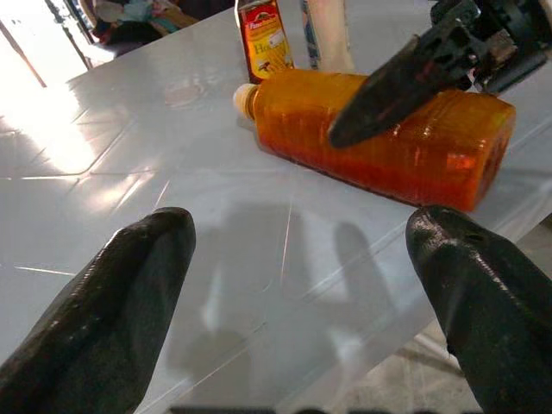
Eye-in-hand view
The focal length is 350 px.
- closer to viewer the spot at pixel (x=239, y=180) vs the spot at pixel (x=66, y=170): the spot at pixel (x=239, y=180)
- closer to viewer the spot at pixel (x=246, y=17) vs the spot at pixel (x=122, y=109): the spot at pixel (x=246, y=17)
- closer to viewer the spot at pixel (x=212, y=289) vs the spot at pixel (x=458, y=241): the spot at pixel (x=458, y=241)
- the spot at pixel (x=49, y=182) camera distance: 36 centimeters
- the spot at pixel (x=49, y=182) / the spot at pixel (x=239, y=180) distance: 23 centimeters
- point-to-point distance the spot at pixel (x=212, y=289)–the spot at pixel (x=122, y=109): 37 centimeters
